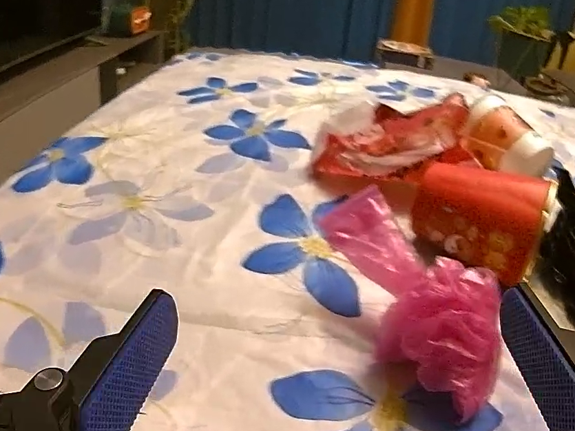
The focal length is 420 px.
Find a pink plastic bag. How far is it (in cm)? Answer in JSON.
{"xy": [441, 319], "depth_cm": 16.3}
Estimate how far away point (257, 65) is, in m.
0.618
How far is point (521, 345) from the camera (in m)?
0.095
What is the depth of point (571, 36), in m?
2.518
